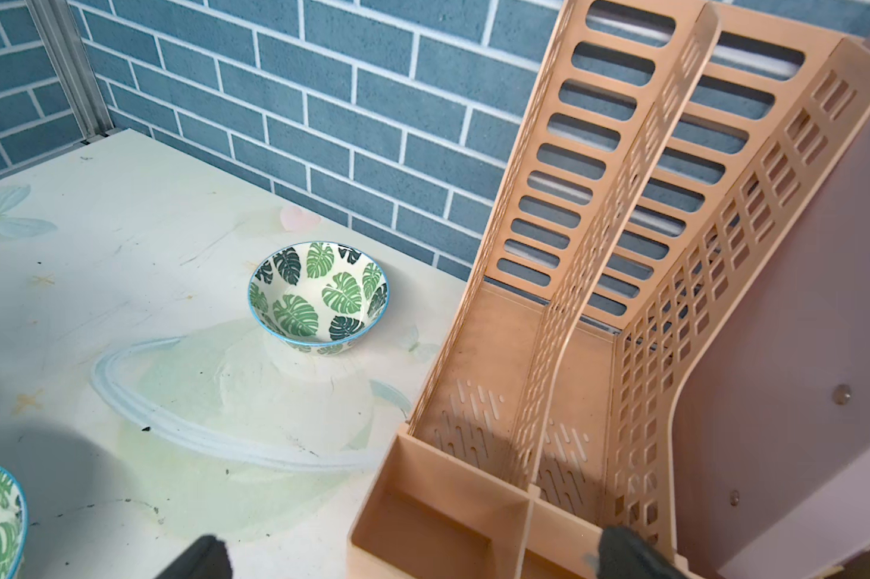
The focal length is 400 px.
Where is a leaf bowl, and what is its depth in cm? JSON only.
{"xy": [320, 286], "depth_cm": 41.9}
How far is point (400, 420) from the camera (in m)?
0.351
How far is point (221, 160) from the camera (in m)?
0.576
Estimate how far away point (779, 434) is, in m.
0.201
